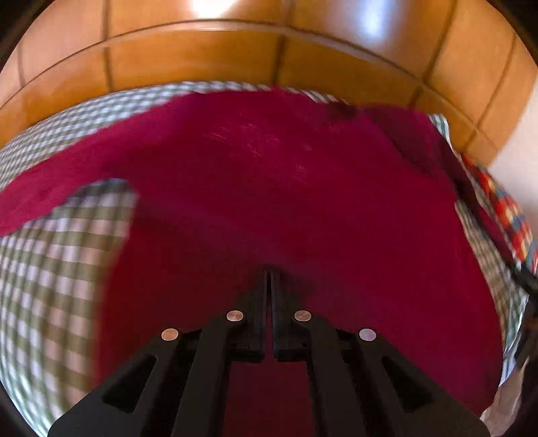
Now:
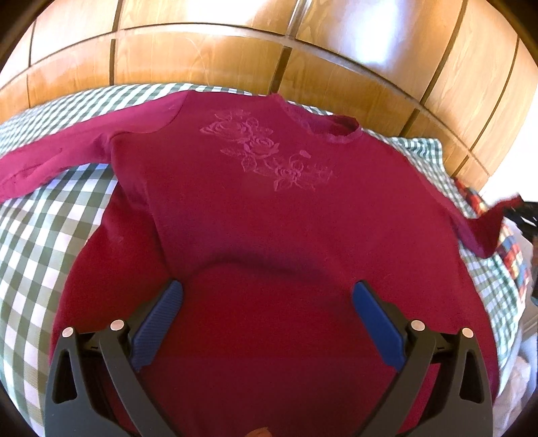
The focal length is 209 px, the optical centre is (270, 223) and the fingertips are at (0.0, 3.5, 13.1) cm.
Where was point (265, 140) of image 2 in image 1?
[270, 140]
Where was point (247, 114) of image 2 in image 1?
[251, 113]
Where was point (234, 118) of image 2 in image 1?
[238, 118]
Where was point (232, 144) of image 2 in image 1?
[239, 148]
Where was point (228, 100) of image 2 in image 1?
[230, 99]
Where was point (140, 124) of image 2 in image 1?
[148, 135]
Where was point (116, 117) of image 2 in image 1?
[122, 128]
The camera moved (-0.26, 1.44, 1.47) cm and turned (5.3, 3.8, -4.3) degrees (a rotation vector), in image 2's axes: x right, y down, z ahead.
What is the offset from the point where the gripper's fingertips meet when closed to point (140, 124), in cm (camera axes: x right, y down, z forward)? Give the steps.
In image 1: (148, 135)
Lens distortion: too large to triangulate
Depth ≈ 18.2 cm
Right of the camera ≈ -14.6 cm
Down from the camera ≈ -11.2 cm
From the fingertips = (right, down, depth) - fingertips = (-14.6, -11.2, 18.2) - (0.0, 3.5, 13.1) = (-14.6, -14.7, 5.1) cm
Between the fingers? no
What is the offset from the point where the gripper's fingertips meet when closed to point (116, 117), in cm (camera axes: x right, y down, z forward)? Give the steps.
In image 1: (122, 128)
Lens distortion: too large to triangulate
Depth ≈ 18.8 cm
Right of the camera ≈ -19.9 cm
Down from the camera ≈ -13.8 cm
From the fingertips = (right, down, depth) - fingertips = (-19.9, -13.8, 18.8) - (0.0, 3.5, 13.1) = (-19.9, -17.3, 5.7) cm
Between the fingers? no
